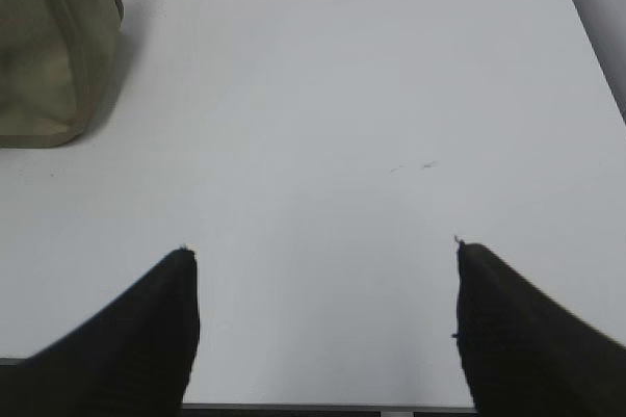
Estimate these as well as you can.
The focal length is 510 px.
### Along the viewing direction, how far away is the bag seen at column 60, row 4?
~36.1 cm.

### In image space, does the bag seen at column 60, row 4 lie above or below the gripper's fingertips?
Above.

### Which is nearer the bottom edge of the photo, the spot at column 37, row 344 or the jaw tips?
The spot at column 37, row 344.

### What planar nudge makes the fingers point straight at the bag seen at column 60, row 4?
18.3 cm left; 3.8 cm up.

